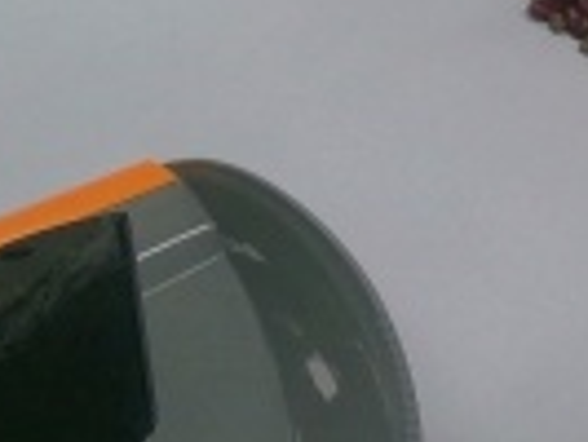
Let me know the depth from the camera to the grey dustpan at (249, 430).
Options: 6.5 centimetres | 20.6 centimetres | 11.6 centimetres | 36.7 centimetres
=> 20.6 centimetres
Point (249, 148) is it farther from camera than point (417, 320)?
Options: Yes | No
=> Yes
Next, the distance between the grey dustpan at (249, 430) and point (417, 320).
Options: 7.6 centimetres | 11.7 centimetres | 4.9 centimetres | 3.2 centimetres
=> 4.9 centimetres
